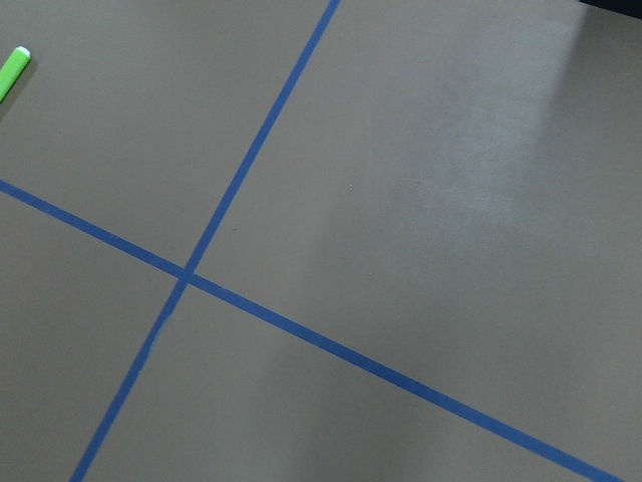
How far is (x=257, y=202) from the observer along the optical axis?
0.433 meters

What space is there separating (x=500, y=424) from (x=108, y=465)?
0.321 meters

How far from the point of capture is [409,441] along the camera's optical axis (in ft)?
1.201

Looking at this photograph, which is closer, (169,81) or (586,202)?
(586,202)

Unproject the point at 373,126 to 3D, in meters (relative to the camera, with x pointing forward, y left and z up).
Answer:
(0.441, -0.050, 0.108)

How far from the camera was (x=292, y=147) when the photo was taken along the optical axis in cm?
44.4

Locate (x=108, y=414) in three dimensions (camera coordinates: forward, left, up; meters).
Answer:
(0.396, 0.182, -0.150)

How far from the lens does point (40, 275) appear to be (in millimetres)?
436

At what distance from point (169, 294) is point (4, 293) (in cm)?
16.2

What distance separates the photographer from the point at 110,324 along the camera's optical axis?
0.416 m

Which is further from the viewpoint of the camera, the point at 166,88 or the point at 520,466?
the point at 166,88

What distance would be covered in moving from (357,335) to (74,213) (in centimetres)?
29.7

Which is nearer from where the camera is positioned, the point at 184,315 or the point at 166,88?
the point at 184,315

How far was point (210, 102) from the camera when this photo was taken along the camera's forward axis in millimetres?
466

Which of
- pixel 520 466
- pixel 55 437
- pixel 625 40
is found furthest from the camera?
pixel 625 40

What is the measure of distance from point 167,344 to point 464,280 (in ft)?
0.868

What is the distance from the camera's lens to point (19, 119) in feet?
1.591

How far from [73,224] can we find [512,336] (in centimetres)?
41.2

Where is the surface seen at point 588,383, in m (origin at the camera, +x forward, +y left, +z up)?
(0.363, -0.210, -0.113)

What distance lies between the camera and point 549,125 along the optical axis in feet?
1.389

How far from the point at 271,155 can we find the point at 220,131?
0.059 metres

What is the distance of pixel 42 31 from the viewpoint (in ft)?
1.683

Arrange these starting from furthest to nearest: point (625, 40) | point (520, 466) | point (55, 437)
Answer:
point (625, 40)
point (55, 437)
point (520, 466)
